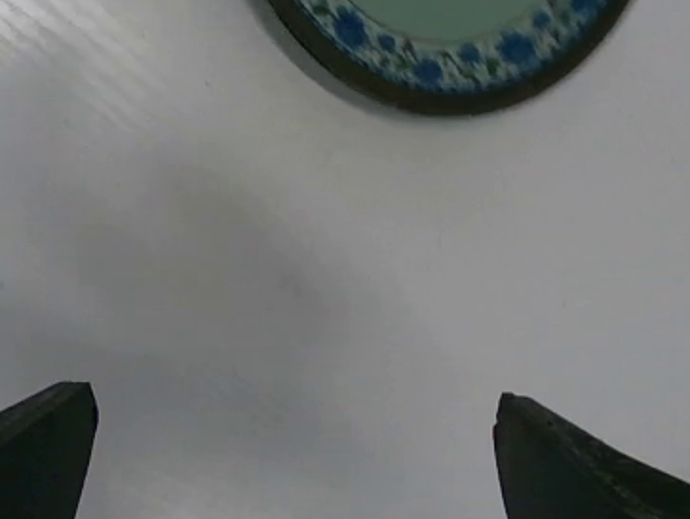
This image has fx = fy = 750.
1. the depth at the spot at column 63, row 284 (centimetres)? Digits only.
22
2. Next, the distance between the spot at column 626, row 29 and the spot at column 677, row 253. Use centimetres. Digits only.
9
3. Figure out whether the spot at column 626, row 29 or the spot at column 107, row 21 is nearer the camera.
spot at column 107, row 21
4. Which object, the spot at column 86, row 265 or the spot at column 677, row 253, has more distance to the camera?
spot at column 677, row 253
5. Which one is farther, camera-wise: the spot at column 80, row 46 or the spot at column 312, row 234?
spot at column 312, row 234
